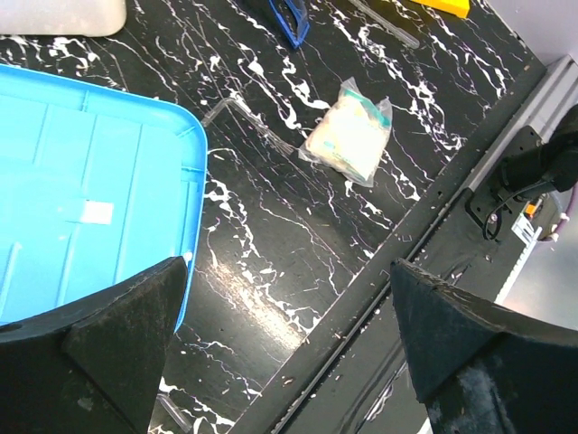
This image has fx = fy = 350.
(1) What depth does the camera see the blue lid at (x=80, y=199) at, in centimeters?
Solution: 31.5 cm.
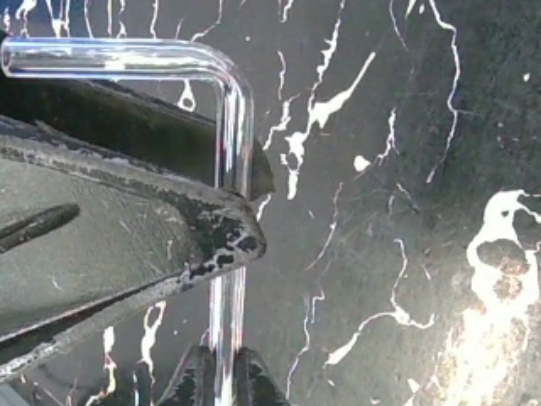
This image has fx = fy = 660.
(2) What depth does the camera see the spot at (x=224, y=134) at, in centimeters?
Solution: 13.8 cm.
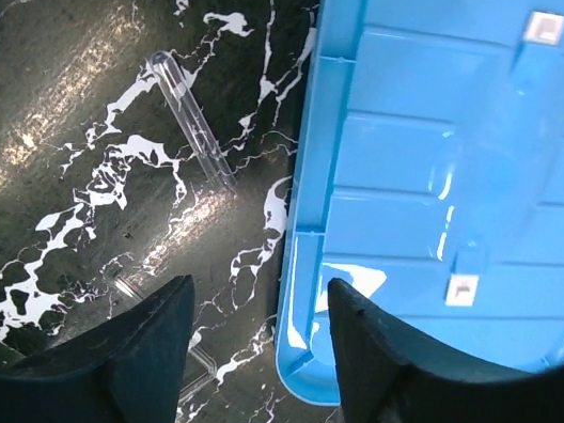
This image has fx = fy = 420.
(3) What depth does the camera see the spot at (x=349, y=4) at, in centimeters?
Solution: 20.6 cm.
